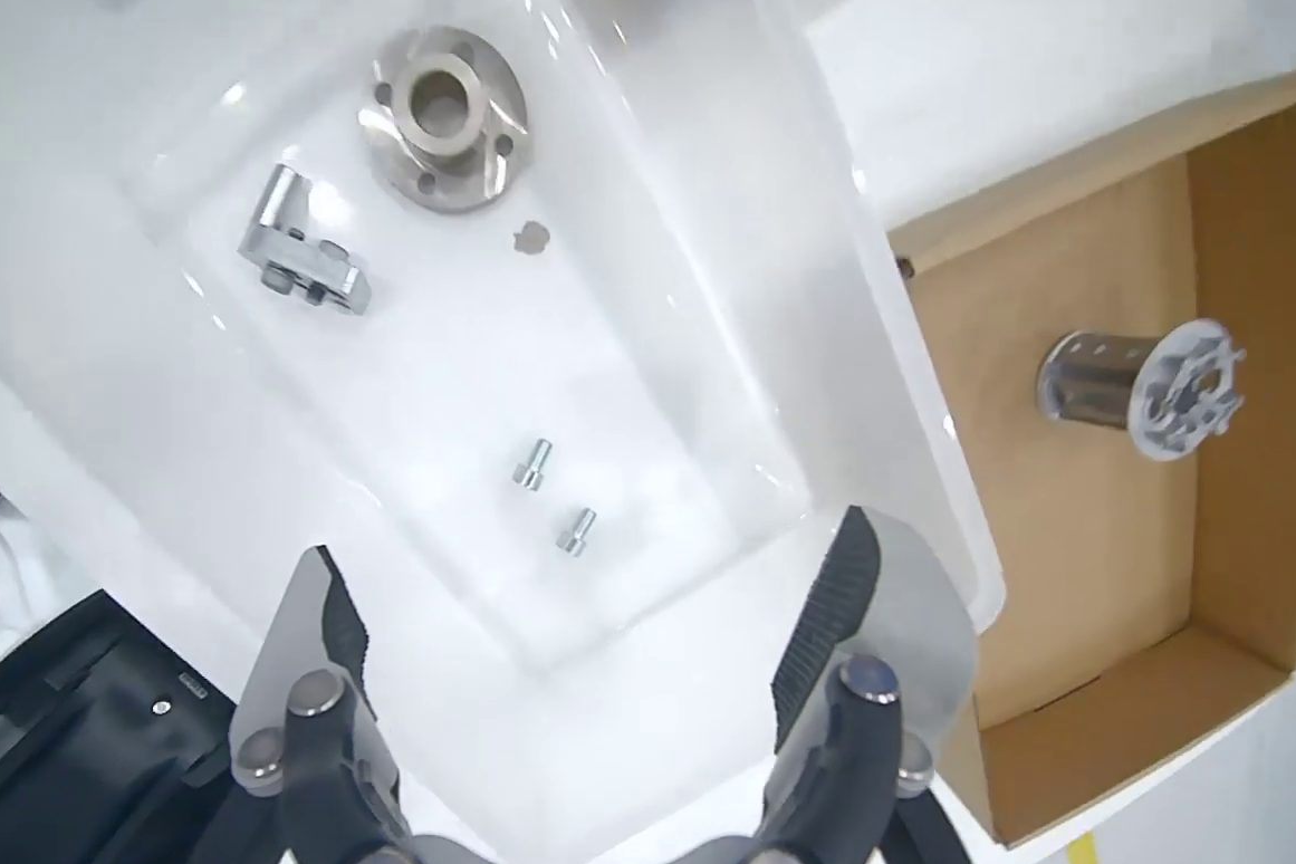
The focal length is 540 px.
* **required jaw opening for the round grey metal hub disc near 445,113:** 2.3 inches
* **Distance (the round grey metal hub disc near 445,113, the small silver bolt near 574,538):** 6.9 inches
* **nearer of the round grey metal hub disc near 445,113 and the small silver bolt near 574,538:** the round grey metal hub disc
